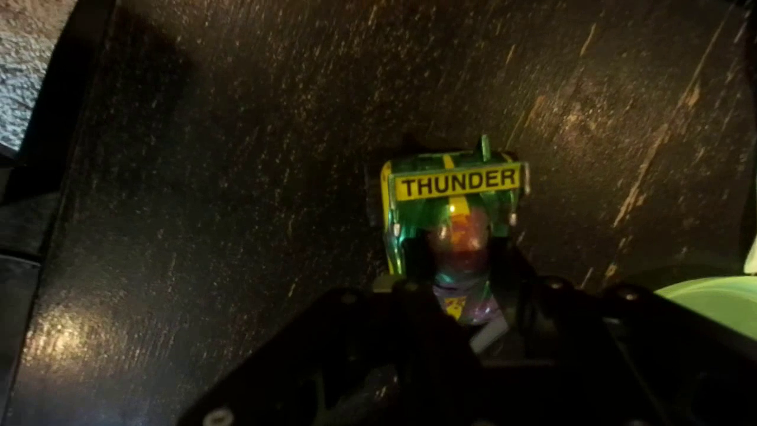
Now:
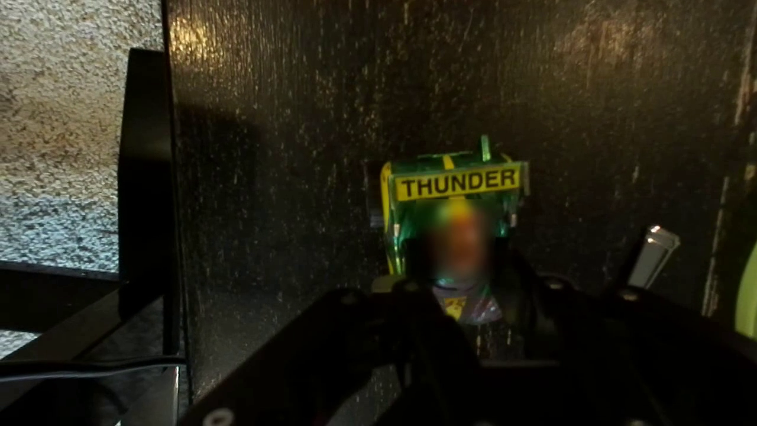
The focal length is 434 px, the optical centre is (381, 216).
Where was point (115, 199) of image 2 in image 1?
[43, 74]
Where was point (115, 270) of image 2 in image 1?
[17, 148]
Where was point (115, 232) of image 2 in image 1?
[31, 108]
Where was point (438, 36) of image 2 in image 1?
[394, 48]
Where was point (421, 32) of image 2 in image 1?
[380, 37]
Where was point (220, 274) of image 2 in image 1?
[106, 190]
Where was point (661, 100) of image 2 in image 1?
[563, 182]
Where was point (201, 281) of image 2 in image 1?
[84, 190]
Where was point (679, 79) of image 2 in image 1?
[583, 169]
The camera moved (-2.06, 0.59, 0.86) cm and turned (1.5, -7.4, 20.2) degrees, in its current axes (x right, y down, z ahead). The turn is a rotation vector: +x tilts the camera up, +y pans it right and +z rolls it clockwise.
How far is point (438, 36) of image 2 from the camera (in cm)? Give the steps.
Match in image 1: (394, 48)
Lens distortion: small
Without the rotation = (394, 48) rotated by (-1.5, 7.4, -20.2) degrees = (392, 56)
Parallax in x = 392 - 438 = -46 px
Pixels from centre = 392 - 381 = 11 px
Depth = (focal length * move right - pixels from centre * move ahead) / parallax = (434 * (-2.06) - 11 * 0.86) / (-46) = (-894.04 - 9.46) / (-46) = -903.5 / (-46) = 19.6 cm
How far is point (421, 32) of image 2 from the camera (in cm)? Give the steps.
Match in image 1: (380, 37)
Lens distortion: small
Without the rotation = (380, 37) rotated by (-1.5, 7.4, -20.2) degrees = (376, 52)
Parallax in x = 376 - 421 = -45 px
Pixels from centre = 376 - 381 = -5 px
Depth = (focal length * move right - pixels from centre * move ahead) / parallax = (434 * (-2.06) - (-5) * 0.86) / (-45) = (-894.04 - (-4.3)) / (-45) = -889.74 / (-45) = 19.8 cm
